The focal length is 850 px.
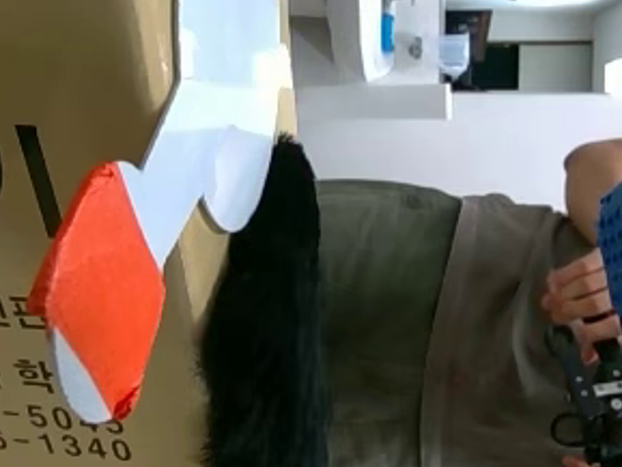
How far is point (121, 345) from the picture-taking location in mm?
103

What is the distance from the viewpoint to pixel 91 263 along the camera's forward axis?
0.308 ft

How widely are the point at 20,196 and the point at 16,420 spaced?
0.056 m

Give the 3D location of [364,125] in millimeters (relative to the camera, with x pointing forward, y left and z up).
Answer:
(2474, -159, 320)

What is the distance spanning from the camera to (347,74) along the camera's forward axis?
7.490 feet

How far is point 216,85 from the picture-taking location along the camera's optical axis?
0.138 m

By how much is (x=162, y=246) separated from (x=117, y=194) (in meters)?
0.017

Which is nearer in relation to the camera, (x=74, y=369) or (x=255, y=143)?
(x=74, y=369)

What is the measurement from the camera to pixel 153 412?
0.152 meters

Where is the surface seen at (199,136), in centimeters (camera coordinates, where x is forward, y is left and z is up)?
(13.0, 1.7, 1.5)

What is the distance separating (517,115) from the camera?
2.427 meters

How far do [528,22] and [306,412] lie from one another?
8.307 feet

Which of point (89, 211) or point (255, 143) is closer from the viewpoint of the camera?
point (89, 211)

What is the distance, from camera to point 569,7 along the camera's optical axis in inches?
98.49

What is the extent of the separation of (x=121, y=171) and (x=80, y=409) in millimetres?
27

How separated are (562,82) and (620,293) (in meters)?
2.562

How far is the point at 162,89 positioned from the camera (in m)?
0.115

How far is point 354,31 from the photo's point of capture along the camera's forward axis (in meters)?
2.193

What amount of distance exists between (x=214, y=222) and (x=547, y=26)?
2.564 m

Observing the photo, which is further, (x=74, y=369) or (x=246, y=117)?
(x=246, y=117)

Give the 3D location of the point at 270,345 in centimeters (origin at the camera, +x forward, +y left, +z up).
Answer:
(15.5, 0.7, -2.0)
